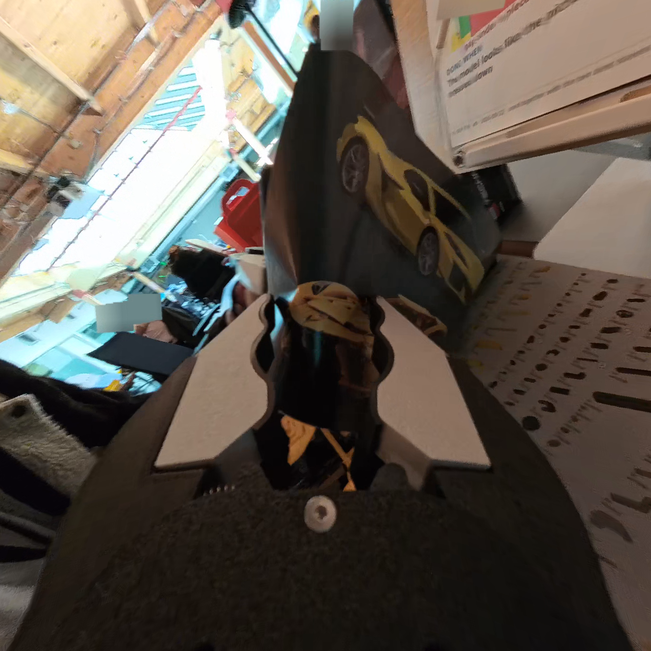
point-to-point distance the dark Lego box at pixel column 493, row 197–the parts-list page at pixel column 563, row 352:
21 cm
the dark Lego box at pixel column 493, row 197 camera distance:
32 cm
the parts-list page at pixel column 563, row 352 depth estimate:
20 cm
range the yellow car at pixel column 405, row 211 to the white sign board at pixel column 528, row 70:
11 cm
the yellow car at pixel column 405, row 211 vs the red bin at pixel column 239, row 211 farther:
the red bin
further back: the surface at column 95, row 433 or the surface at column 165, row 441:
the surface at column 95, row 433
